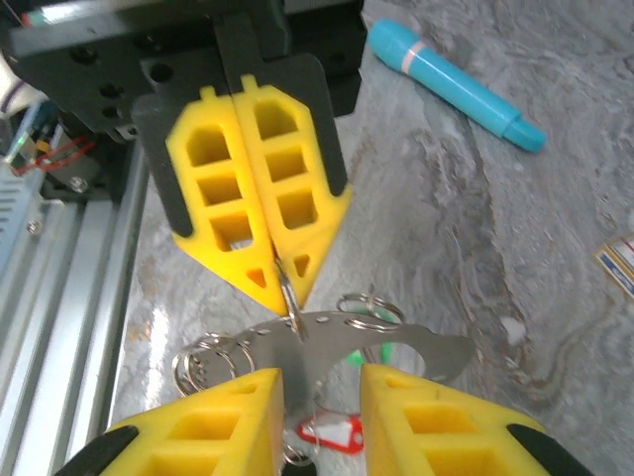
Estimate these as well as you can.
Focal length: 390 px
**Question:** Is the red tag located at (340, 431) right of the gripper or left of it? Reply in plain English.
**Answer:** Horizontally, the red tag located at (340, 431) is offset from the gripper to the right.

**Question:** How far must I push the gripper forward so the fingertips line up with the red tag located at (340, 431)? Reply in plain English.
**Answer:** The along-axis distance from the fingertips to the red tag located at (340, 431) works out to 104 millimetres.

